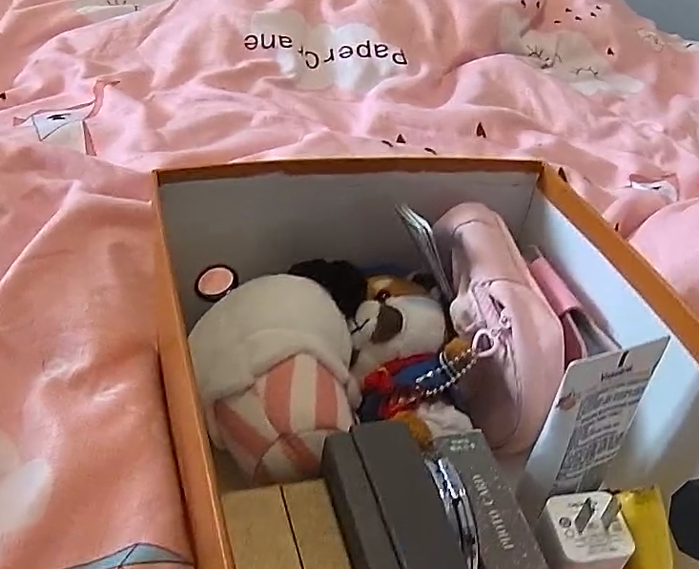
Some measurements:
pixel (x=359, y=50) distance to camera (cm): 72.0
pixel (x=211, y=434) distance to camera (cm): 30.2
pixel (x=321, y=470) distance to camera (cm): 26.5
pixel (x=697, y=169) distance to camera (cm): 68.3
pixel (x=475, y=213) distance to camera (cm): 37.3
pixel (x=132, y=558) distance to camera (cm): 27.4
